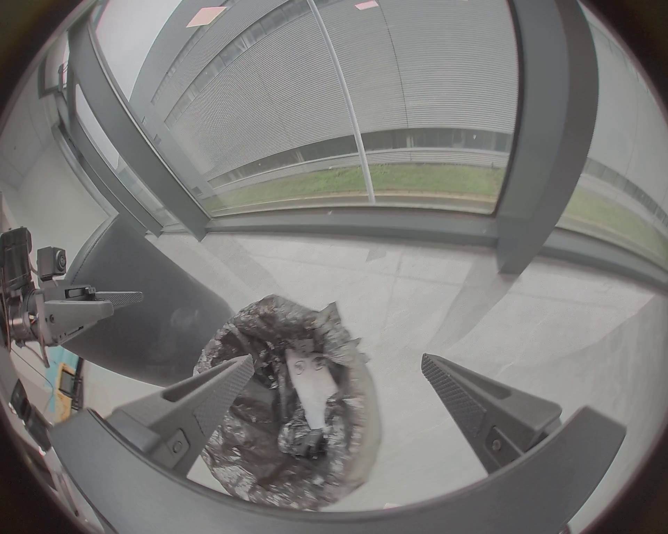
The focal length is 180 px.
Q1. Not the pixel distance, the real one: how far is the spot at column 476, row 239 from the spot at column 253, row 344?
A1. 21.7in.

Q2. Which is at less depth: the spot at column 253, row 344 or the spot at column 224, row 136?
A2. The spot at column 253, row 344.

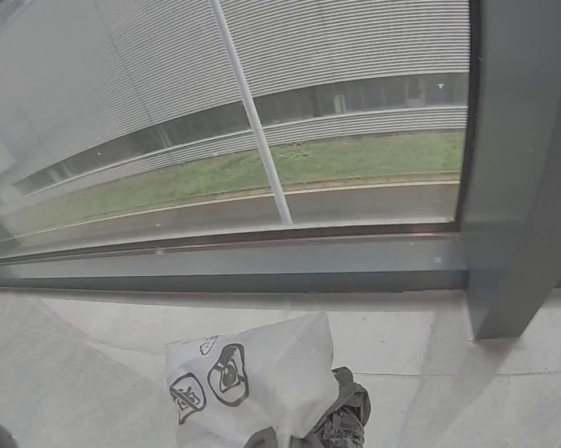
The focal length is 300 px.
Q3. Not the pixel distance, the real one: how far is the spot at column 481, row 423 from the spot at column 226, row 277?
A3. 16.0in.

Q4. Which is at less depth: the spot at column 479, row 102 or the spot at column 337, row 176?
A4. The spot at column 479, row 102.

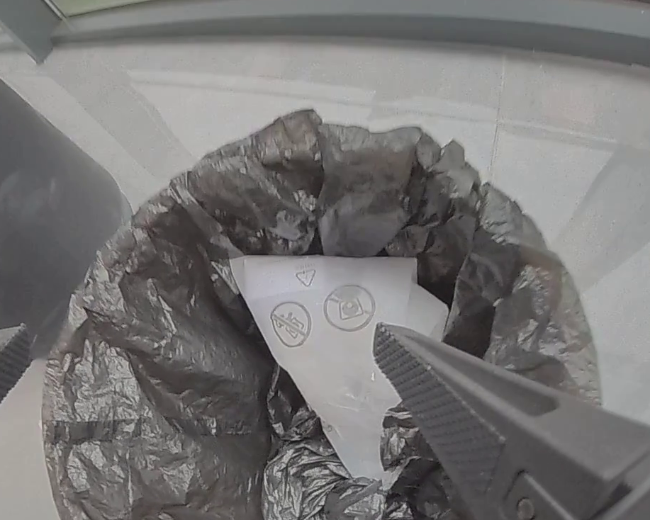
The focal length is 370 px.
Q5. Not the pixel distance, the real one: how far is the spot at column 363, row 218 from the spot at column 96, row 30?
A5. 36.2in.

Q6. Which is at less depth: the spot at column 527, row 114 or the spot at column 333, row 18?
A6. The spot at column 527, row 114.

